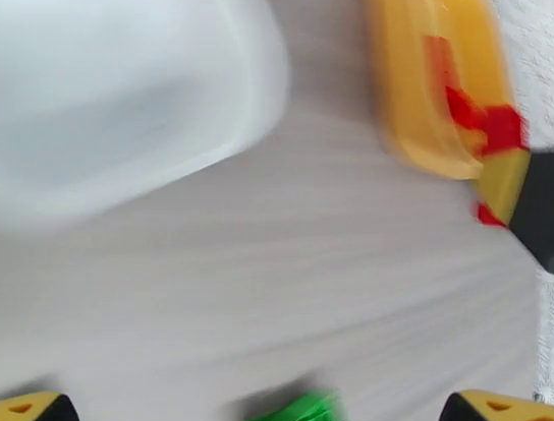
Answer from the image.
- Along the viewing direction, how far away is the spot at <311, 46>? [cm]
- 32.2 cm
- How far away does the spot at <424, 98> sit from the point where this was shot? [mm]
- 304 mm
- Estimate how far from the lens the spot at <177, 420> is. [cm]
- 22.3 cm
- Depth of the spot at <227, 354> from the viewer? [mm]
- 248 mm
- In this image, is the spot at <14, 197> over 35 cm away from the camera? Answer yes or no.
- no
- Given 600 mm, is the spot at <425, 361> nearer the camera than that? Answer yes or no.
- yes
